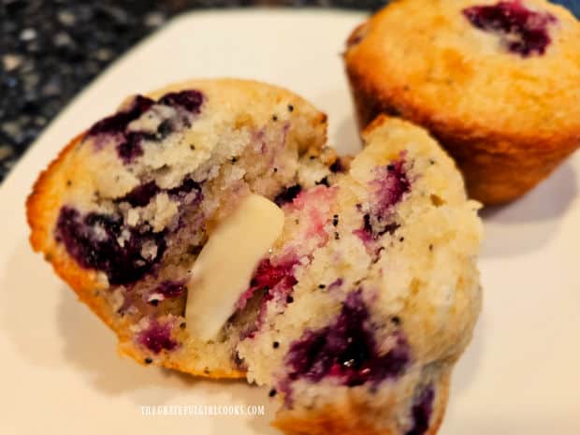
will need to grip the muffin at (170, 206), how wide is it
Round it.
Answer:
roughly 0.06 m
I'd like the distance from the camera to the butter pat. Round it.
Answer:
About 0.19 m from the camera.
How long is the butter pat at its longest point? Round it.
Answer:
It measures roughly 0.03 m.
